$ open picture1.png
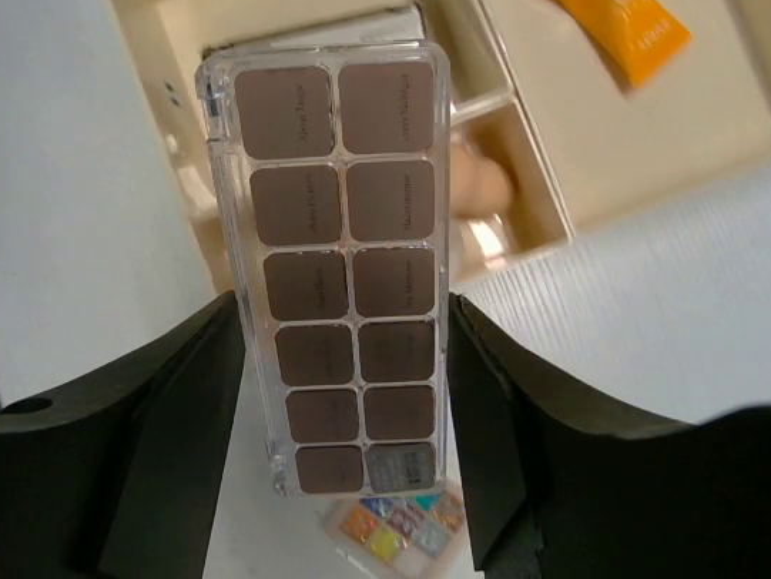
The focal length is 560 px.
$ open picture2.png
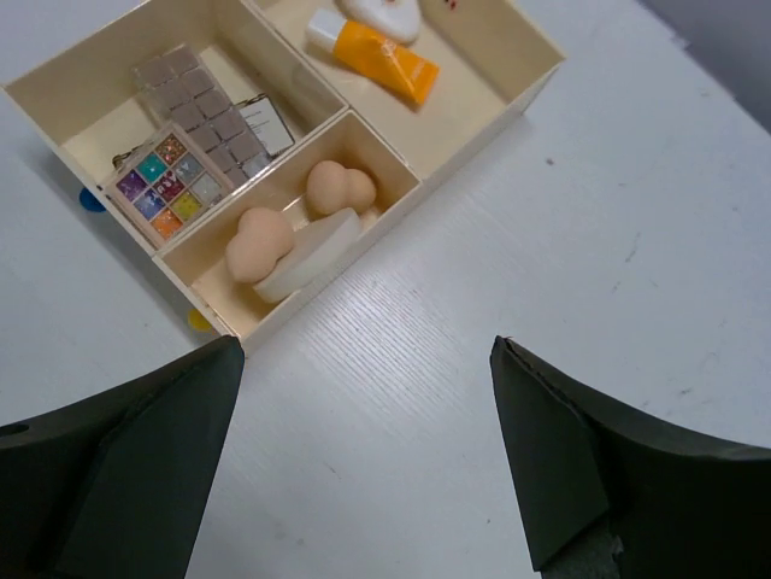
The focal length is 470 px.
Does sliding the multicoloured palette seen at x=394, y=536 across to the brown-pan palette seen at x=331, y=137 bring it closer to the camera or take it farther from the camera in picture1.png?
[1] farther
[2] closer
2
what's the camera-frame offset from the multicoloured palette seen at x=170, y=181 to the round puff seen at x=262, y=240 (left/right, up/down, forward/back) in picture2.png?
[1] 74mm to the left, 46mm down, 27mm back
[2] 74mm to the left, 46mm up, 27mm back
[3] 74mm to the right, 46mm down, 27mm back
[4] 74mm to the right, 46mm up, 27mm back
3
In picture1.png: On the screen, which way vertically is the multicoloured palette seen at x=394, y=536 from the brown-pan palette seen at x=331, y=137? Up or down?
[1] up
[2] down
2
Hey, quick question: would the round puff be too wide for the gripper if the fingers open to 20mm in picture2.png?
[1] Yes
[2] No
1
